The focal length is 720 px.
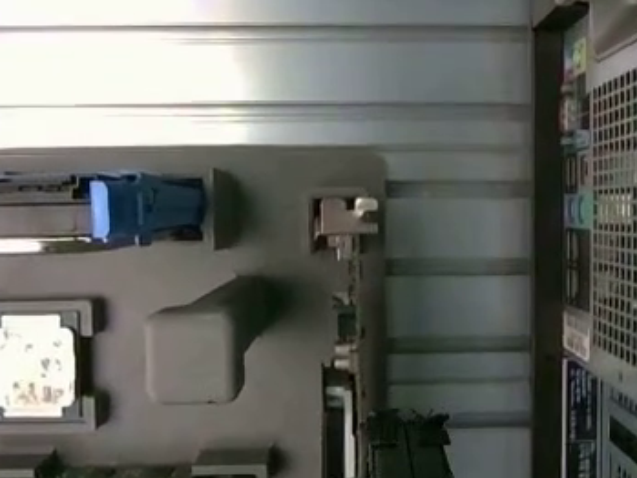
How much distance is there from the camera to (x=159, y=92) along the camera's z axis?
1.204 feet

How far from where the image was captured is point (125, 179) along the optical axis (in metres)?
0.22

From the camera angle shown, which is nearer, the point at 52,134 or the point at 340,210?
the point at 340,210

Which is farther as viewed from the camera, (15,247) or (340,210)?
(340,210)

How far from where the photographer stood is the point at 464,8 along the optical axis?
355mm

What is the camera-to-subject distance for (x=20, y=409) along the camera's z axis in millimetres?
357

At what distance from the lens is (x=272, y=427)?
36.6cm

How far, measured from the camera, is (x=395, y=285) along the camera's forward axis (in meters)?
0.36

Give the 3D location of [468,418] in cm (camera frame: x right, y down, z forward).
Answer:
(7.7, 9.2, 36.7)

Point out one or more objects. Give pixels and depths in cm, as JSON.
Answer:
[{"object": "ribbed worktop", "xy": [205, 19], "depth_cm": 36.4}, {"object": "RAM", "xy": [121, 471], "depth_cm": 36.1}, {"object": "gpu", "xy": [340, 327], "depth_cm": 29.4}, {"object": "tray", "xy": [278, 203], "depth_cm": 36.1}, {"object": "hard drive", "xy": [20, 207], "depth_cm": 21.6}, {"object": "CPU", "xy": [31, 365], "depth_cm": 35.5}]

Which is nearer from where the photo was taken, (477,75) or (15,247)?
(15,247)

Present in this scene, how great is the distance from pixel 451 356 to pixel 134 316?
162mm

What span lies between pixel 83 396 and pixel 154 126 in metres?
0.14

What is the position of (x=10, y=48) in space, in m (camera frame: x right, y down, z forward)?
(-0.155, -0.097, 0.371)

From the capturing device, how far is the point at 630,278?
26.3 centimetres

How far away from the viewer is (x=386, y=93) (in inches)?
14.18

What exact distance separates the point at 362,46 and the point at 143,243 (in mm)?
174

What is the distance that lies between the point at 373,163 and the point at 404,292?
0.222ft
